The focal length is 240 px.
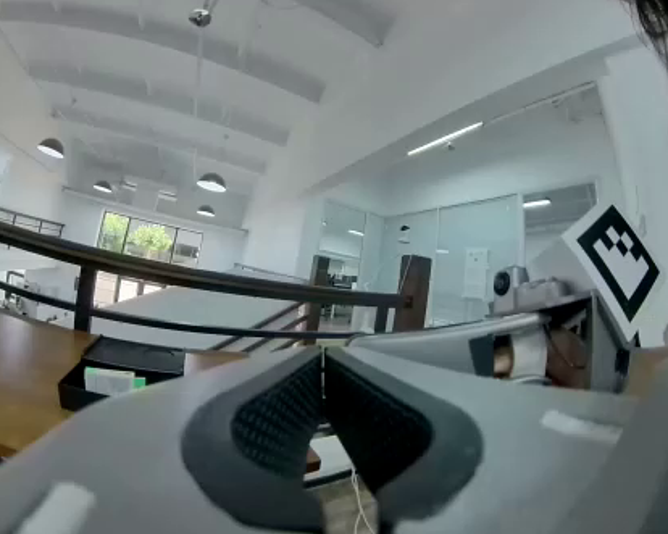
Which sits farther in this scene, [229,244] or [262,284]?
[229,244]

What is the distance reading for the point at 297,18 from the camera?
1.77m

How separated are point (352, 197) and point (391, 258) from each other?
4.149ft

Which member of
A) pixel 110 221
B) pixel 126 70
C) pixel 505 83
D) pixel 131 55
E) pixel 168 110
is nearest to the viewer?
pixel 505 83

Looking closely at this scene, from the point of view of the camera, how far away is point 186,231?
5.41m

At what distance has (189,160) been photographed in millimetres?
4746

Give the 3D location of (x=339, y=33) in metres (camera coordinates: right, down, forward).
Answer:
(0.089, -2.405, 1.831)

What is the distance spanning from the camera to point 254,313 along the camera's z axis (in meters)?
2.43

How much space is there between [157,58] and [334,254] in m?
4.22

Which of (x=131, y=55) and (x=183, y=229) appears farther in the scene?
(x=183, y=229)

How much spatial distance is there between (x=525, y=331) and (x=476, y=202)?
3511 mm

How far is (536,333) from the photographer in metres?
0.10

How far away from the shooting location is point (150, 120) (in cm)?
340.6

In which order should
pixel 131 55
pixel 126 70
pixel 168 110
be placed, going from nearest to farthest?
pixel 131 55 < pixel 126 70 < pixel 168 110

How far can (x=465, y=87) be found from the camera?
115.5 centimetres

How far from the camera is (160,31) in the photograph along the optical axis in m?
1.78

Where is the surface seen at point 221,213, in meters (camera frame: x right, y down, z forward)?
(-2.864, -1.305, 5.731)

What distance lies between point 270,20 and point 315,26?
0.52m

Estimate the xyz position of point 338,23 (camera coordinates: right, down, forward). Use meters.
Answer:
(0.070, -2.350, 1.665)

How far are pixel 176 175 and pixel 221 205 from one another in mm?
1407

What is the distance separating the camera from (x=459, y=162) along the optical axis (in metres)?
3.06

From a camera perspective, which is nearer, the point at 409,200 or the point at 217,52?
the point at 217,52

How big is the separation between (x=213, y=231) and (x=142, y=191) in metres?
2.10
